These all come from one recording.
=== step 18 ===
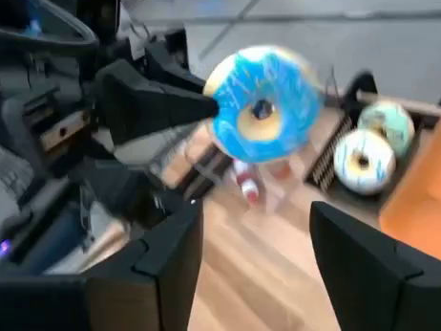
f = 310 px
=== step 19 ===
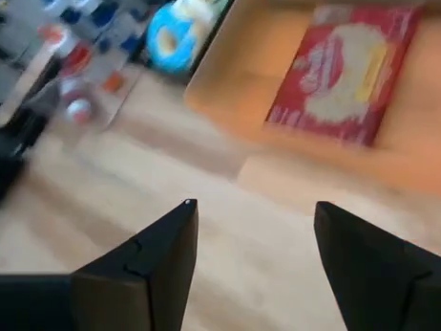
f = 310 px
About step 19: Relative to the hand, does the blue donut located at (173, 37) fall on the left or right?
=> Horizontally, the blue donut located at (173, 37) is offset from the gripper to the left.
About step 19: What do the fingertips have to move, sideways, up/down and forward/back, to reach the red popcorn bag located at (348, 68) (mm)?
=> In the tool frame, the red popcorn bag located at (348, 68) is offset from the fingertips by 106 mm right, 33 mm up and 216 mm forward.
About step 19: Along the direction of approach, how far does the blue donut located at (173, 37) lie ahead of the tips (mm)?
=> The forward offset of the blue donut located at (173, 37) from the gripper's fingertips along the gripper's pointing direction is 282 mm.
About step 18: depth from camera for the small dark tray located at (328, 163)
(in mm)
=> From the lens, the small dark tray located at (328, 163) is about 459 mm away.
